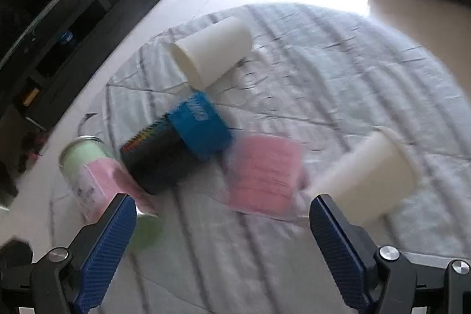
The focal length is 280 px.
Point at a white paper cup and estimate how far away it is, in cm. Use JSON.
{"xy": [207, 54], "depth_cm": 30.4}
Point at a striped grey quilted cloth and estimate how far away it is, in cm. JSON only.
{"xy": [232, 311], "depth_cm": 21.9}
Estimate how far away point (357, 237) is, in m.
0.081
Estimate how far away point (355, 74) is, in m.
0.299
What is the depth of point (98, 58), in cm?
153.7
